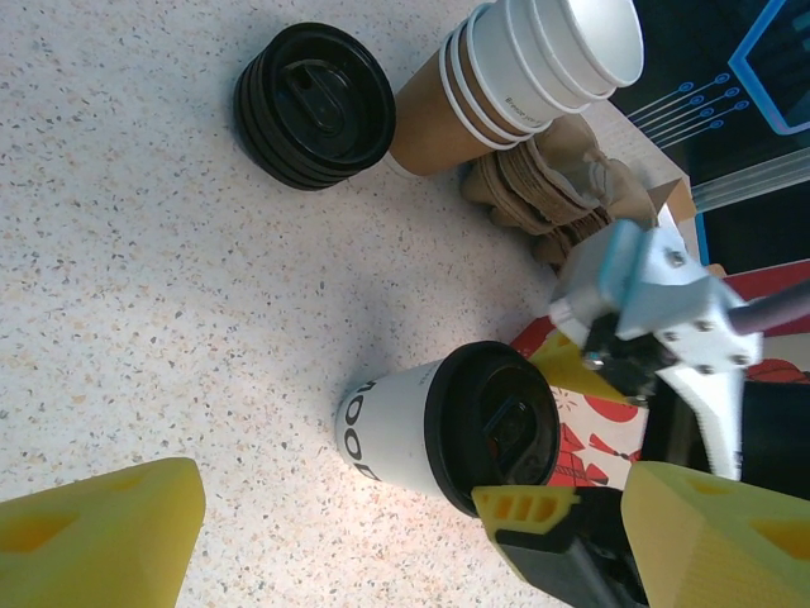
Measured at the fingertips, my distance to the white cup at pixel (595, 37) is 26.0cm.
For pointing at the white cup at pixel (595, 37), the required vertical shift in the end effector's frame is up.
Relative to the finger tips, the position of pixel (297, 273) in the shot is higher.
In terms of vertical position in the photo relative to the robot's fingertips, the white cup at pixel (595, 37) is further up.
